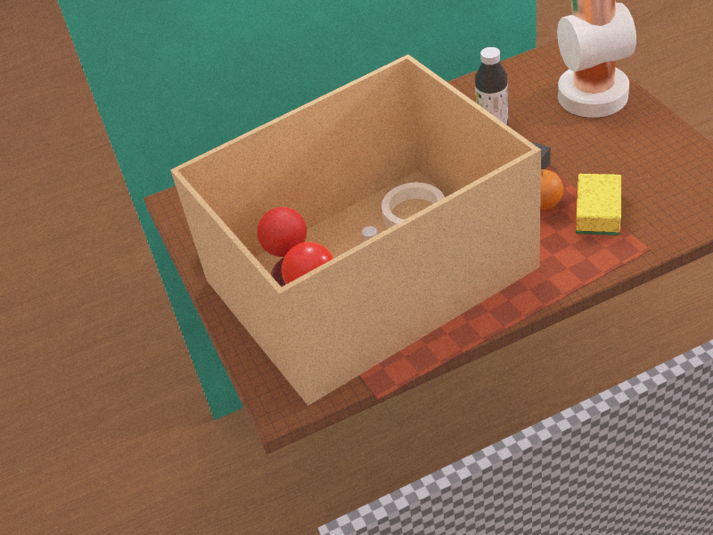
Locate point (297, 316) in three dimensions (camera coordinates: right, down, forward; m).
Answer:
(-0.072, 0.060, 1.227)

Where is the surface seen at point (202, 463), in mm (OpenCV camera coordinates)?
(-349, 444, 2283)

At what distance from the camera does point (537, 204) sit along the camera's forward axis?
137.6cm

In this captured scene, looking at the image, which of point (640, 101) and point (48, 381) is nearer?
point (640, 101)

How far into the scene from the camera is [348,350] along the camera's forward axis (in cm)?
132.4

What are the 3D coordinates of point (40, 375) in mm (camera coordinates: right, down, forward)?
(-795, 272, 2529)

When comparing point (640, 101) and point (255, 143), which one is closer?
point (255, 143)

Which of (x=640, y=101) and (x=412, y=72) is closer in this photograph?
(x=412, y=72)

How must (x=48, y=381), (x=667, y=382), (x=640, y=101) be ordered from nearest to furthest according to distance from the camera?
(x=667, y=382) < (x=640, y=101) < (x=48, y=381)

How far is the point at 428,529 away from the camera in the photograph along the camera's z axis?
0.973m

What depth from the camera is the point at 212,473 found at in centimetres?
226.0

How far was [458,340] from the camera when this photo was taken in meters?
1.389

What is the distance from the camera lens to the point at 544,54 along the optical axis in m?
1.839

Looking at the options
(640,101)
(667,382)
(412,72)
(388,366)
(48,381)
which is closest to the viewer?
(667,382)

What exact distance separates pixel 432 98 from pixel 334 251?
0.273 m

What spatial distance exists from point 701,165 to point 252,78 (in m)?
0.790

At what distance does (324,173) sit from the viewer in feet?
5.029

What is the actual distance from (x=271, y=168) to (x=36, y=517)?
1193mm

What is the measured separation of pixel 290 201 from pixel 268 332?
268 millimetres

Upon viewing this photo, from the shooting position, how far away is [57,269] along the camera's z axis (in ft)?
9.179

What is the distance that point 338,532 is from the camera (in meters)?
0.919

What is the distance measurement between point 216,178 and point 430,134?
1.137ft

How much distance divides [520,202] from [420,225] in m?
0.172
